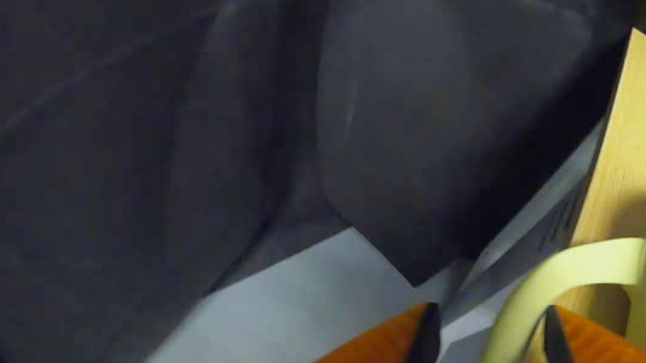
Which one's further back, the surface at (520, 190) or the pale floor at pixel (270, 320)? the pale floor at pixel (270, 320)
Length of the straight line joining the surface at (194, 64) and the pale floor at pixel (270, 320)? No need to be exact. 74 cm
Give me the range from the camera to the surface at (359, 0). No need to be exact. 49 cm
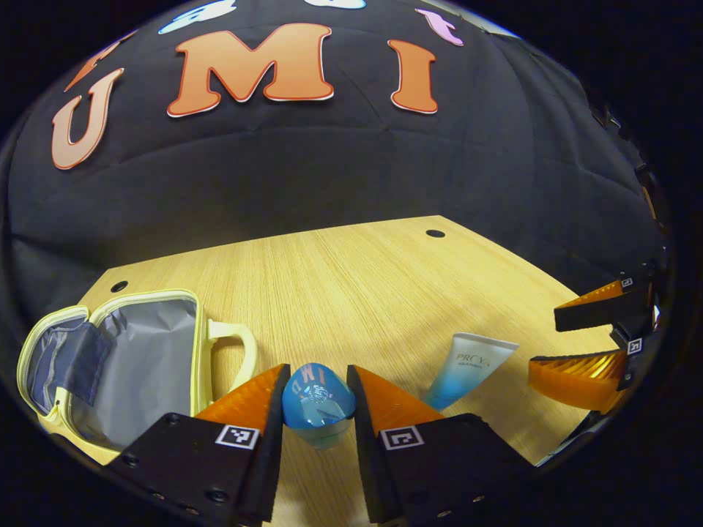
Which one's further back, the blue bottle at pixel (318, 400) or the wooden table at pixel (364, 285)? the wooden table
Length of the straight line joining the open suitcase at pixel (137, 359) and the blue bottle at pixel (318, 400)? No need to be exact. 34 cm
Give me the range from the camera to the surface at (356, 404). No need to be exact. 10 cm
